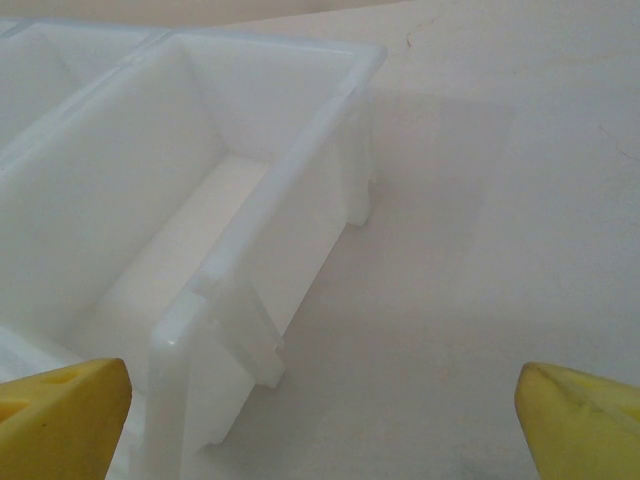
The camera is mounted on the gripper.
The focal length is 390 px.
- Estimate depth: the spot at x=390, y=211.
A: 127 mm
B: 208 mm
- B
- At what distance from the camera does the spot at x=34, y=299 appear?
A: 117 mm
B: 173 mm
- B
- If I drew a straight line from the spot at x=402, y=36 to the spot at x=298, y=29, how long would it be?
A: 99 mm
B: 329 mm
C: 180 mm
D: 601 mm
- A
